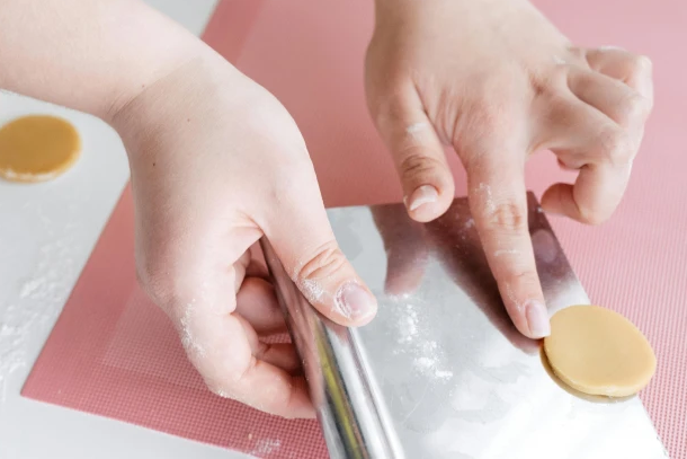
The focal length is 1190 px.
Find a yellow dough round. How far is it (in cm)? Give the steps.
Location: (598, 352)
Endpoints: (552, 329), (651, 377)
Apparent span = sqrt((651 - 552)^2 + (377 - 329)^2) = 110 px
Physical span: about 4.3 cm
Depth = focal length * physical span / apparent span = 1190 * 4.3 / 110 = 46.5 cm
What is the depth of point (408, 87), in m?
0.536
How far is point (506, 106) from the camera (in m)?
0.515
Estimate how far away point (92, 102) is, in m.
0.459
